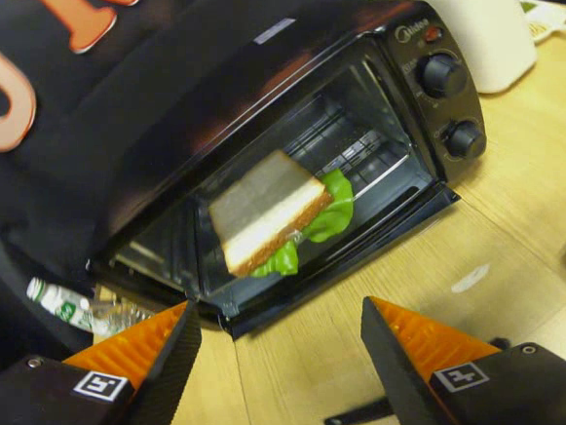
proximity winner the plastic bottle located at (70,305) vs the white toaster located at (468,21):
white toaster
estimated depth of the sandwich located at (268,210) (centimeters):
24.1
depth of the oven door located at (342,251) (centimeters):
26.9
